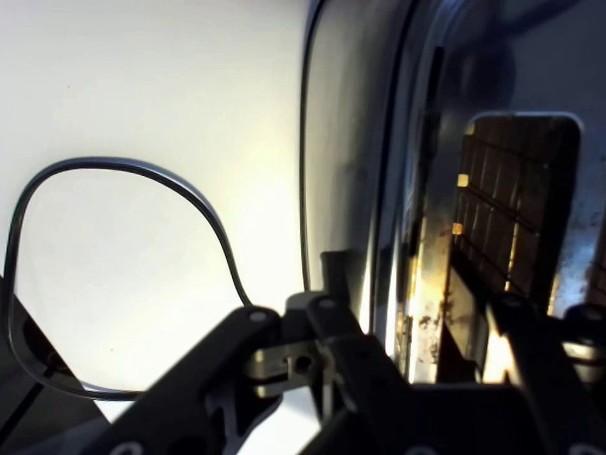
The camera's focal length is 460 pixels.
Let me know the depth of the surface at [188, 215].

33.2 centimetres

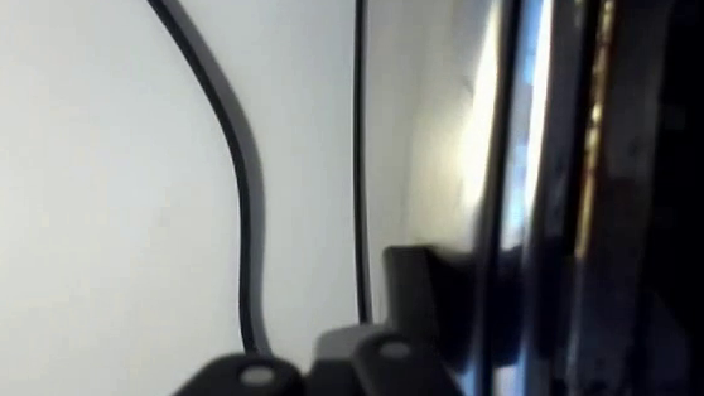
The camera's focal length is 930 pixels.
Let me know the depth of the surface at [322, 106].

33.4 centimetres

